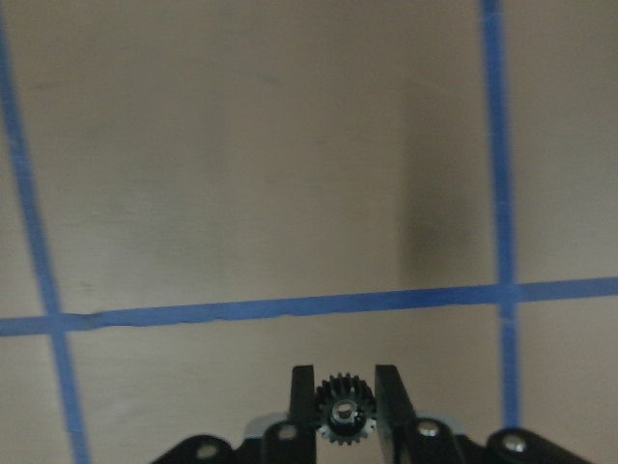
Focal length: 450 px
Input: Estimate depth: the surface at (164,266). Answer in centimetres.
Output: 24 cm
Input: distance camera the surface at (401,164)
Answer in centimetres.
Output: 23 cm
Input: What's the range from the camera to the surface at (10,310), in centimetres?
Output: 24 cm
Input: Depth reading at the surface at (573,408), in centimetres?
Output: 25 cm
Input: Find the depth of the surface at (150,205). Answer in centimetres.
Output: 23 cm
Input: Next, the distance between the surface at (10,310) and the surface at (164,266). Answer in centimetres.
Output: 9 cm
